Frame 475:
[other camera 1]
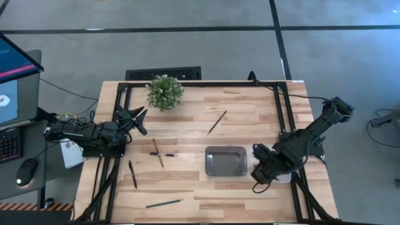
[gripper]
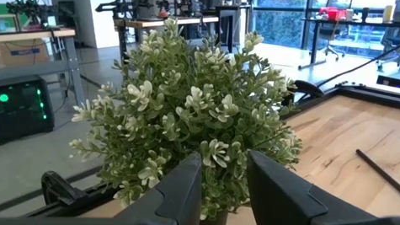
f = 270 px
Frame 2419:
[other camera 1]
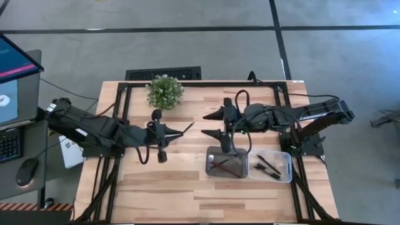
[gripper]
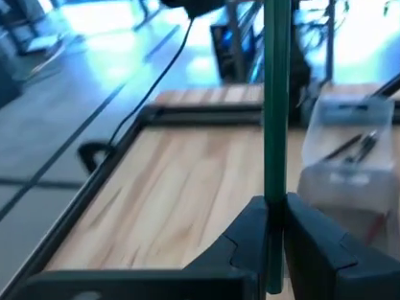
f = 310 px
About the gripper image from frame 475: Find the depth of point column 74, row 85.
around 276.1 centimetres
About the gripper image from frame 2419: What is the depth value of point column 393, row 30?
around 279.7 centimetres
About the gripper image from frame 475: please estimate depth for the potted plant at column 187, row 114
around 18.5 centimetres
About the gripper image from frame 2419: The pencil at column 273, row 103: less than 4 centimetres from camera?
no
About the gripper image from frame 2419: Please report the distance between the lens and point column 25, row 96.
around 337.4 centimetres
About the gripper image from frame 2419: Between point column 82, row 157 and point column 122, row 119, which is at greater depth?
point column 122, row 119
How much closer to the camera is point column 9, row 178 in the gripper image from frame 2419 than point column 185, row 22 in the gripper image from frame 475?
108.4 centimetres
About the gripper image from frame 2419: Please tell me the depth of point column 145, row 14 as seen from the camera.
around 466.9 centimetres
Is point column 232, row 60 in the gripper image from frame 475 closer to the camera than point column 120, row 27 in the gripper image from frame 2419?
yes
